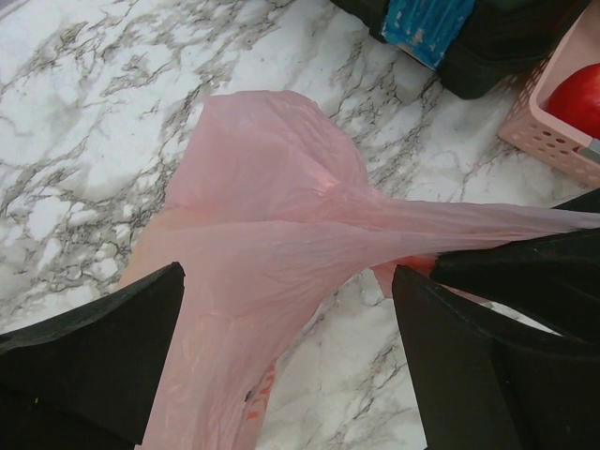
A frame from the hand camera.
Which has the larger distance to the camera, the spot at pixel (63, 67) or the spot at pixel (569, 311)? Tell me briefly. That's the spot at pixel (63, 67).
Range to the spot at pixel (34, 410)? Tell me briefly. Approximately 0.067 m.
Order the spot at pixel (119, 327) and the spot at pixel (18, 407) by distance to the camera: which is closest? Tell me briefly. Looks like the spot at pixel (18, 407).
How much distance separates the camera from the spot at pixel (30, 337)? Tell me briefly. Estimated at 0.077 m.
